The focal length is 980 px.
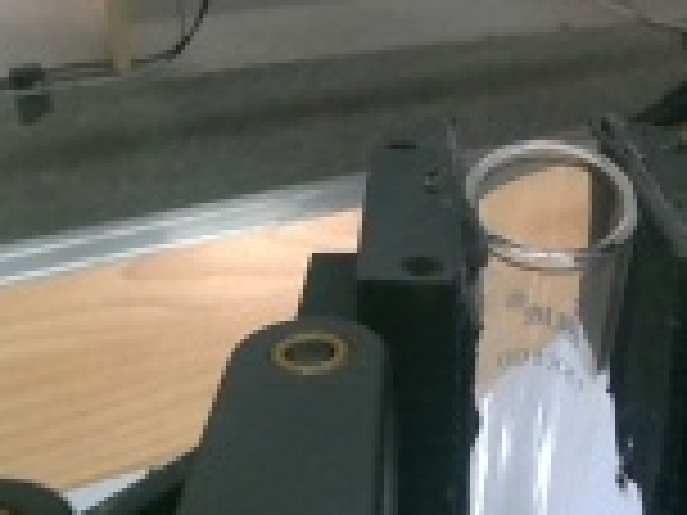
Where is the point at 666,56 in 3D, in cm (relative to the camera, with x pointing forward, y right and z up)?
(165.5, 56.5, 35.1)

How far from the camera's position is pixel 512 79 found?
1.589 meters

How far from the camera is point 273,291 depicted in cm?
36.4

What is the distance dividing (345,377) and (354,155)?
1.366 metres

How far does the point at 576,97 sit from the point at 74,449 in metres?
1.360

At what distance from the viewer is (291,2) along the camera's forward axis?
172.7 cm

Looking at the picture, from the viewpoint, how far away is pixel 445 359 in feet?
0.262

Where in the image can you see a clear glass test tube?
(535, 395)

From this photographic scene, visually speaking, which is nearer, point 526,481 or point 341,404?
point 341,404

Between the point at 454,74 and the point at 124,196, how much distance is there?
0.573 m

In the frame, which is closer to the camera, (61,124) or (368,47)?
(61,124)

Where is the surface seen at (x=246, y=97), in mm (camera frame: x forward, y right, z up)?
(1519, -147, 248)

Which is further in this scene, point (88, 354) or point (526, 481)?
point (88, 354)

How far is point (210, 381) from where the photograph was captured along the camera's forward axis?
335mm

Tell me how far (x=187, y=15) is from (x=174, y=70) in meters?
0.164

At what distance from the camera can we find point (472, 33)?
1682 mm

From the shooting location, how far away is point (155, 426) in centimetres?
32.1

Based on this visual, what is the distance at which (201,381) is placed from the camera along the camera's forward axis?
335 millimetres
